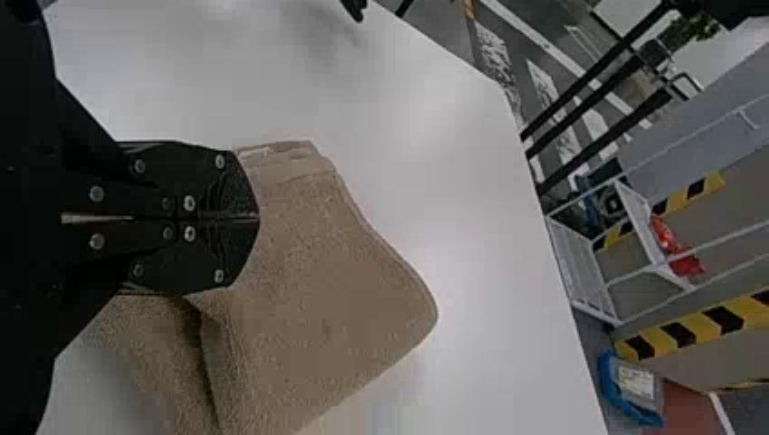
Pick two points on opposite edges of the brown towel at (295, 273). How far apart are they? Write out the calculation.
True span: about 14.6 cm
Edge pixels: (201, 346), (363, 221)
Span in pixels = sqrt((363 - 201)^2 + (346 - 221)^2) = 205 px
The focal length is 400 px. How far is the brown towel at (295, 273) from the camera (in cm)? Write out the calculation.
Depth = focal length * true span / span in pixels = 400 * 14.6 / 205 = 28.5 cm
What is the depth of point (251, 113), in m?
0.37
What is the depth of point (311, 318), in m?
0.26
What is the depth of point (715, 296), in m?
1.73
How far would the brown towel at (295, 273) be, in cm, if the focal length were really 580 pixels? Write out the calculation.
Depth = focal length * true span / span in pixels = 580 * 14.6 / 205 = 41.3 cm
